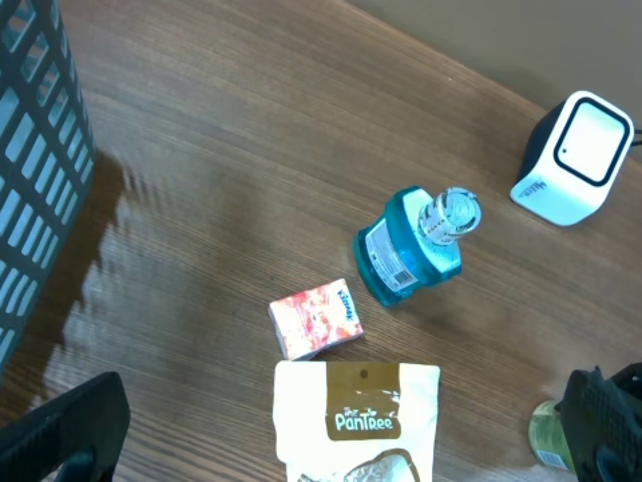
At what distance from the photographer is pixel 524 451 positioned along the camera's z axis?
413 millimetres

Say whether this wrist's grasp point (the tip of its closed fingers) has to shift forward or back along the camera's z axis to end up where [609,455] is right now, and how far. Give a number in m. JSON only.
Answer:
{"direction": "back", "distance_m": 0.017}

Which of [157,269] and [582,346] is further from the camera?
[582,346]

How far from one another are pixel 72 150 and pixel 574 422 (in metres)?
0.340

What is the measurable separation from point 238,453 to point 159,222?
0.214m

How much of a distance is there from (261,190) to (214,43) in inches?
7.05

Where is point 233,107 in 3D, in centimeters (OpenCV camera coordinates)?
(-9.1, -13.9, 46.0)

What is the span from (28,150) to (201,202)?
0.177 metres

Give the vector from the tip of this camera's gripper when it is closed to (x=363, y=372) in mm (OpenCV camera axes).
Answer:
(33, 82, 285)

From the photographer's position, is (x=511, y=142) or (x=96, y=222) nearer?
(x=96, y=222)

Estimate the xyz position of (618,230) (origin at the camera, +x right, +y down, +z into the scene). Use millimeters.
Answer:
(374, -13, 519)

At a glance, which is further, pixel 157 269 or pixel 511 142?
pixel 511 142

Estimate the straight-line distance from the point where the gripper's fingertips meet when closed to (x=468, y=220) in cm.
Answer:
20.7

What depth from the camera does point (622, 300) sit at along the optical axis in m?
0.490

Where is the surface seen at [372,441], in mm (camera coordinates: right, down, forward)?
(43, 167, 359)

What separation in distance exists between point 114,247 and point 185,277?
0.219 feet

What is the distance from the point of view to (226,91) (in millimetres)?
464

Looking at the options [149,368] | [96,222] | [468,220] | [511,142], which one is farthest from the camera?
[511,142]

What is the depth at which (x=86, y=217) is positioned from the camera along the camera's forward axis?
39.7 centimetres

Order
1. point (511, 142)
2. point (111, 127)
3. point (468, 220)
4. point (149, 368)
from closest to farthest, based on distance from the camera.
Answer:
point (468, 220), point (149, 368), point (111, 127), point (511, 142)

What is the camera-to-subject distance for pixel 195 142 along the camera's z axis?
440 mm

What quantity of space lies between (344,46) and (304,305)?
1.053ft

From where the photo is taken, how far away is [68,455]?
7.9 centimetres

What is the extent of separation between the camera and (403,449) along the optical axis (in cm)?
37.1

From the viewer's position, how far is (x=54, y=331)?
36.6 centimetres

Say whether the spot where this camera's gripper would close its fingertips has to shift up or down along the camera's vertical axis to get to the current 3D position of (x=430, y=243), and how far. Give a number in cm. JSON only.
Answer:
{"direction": "up", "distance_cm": 3.2}

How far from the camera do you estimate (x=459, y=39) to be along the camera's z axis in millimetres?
528
